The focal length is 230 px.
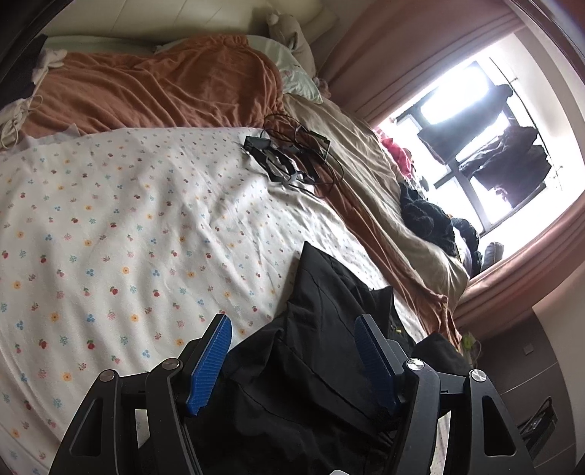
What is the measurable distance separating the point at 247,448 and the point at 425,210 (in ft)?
3.975

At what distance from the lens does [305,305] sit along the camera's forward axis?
0.296 metres

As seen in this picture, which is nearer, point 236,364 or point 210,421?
point 210,421

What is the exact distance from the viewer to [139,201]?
0.732 feet

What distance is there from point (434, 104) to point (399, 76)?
1.110 meters

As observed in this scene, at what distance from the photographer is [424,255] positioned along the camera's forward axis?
0.817 m

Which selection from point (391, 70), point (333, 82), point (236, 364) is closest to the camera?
point (236, 364)

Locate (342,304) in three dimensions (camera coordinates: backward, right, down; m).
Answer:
(-0.366, 0.083, 0.109)

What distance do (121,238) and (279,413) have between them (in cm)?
23.3

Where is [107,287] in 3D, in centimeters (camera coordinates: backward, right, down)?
(-14.9, -15.7, 3.9)

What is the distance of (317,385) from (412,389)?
0.678 ft

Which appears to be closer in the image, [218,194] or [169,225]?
[169,225]

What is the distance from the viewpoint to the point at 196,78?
1.539 feet

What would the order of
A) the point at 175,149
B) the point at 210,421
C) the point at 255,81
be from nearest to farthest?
1. the point at 210,421
2. the point at 175,149
3. the point at 255,81

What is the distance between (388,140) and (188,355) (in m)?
1.631

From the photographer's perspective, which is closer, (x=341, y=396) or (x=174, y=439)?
(x=174, y=439)

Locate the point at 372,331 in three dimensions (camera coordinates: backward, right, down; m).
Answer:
(-0.092, 0.035, 0.040)

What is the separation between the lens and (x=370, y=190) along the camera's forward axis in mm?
769

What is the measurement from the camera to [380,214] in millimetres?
757

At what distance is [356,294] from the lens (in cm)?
42.3

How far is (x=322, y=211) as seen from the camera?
0.555 m

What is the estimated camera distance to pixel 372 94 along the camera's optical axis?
112.1cm

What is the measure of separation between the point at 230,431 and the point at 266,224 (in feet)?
1.005
